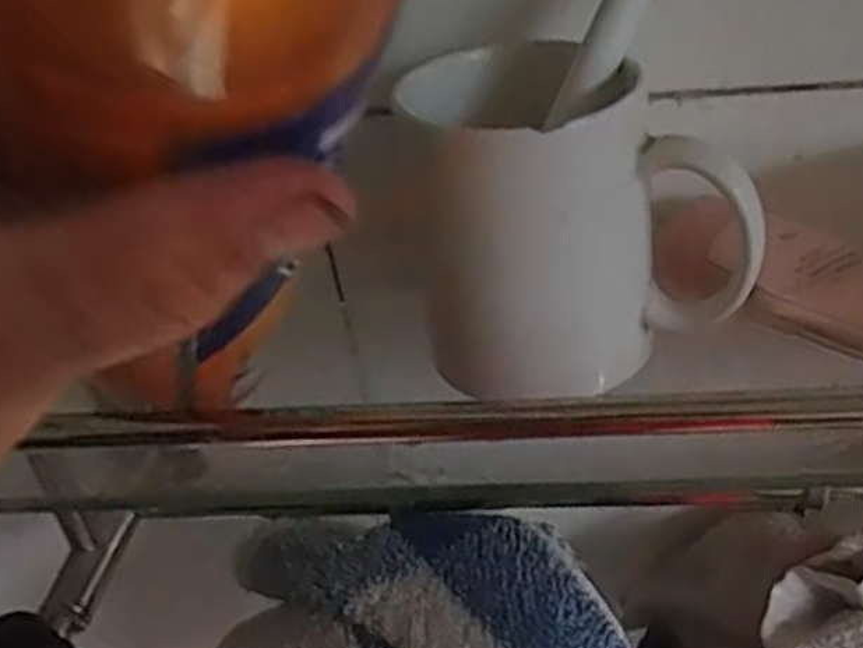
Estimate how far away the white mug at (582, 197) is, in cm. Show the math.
Edges: (417, 214), (764, 216)
Actual size ~ 11.4 cm
Size in pixels = sqrt((764 - 417)**2 + (216 - 214)**2) = 347 px
Focal length ~ 990 px
Depth = focal length * actual size / size in pixels = 990 * 11.4 / 347 = 32.5 cm
